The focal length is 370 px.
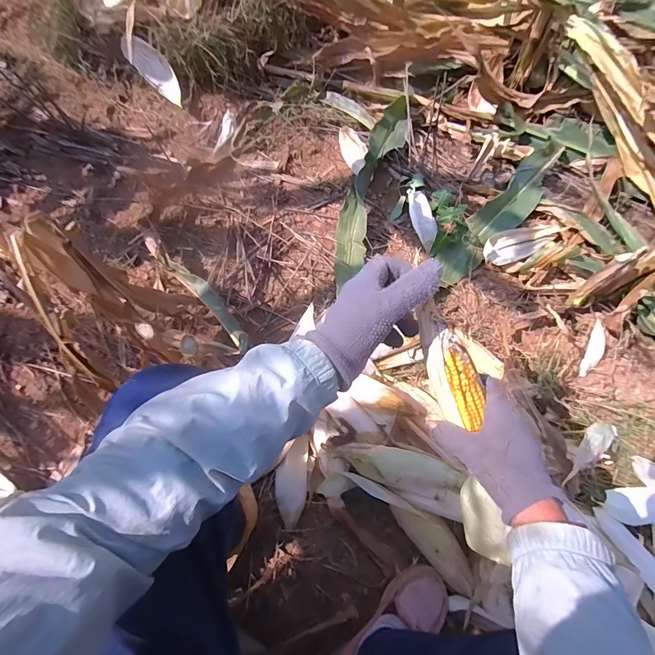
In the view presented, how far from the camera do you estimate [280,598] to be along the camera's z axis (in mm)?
596

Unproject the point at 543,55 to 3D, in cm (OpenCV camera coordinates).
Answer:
(65.0, -81.8, 110.8)

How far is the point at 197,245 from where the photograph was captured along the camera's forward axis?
0.862m

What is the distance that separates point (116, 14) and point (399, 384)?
1210 millimetres

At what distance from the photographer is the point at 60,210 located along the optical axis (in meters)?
0.884

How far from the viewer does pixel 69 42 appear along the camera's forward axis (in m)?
1.001

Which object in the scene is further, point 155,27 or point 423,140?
point 423,140

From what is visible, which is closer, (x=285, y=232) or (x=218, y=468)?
(x=218, y=468)

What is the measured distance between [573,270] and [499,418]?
73.7 centimetres

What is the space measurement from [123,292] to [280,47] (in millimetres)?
943

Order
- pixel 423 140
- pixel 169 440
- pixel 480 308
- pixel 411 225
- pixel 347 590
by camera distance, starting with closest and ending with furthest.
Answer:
pixel 169 440, pixel 347 590, pixel 480 308, pixel 411 225, pixel 423 140

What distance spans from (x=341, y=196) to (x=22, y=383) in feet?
2.687

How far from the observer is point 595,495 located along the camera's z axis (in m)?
0.639

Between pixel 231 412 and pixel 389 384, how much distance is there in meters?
0.506

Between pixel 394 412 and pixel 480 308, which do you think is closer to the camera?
pixel 394 412

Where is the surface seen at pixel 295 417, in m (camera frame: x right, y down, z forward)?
(-0.024, 0.066, 0.272)

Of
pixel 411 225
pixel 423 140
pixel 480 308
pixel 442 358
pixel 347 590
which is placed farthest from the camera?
pixel 423 140

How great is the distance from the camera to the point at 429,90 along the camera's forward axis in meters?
1.141

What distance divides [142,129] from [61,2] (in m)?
0.417

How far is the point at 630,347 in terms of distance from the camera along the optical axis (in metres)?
0.852

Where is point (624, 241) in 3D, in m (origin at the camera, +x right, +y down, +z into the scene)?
(0.702, -0.202, 0.870)

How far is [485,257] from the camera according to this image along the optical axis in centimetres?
89.6

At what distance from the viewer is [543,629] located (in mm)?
252
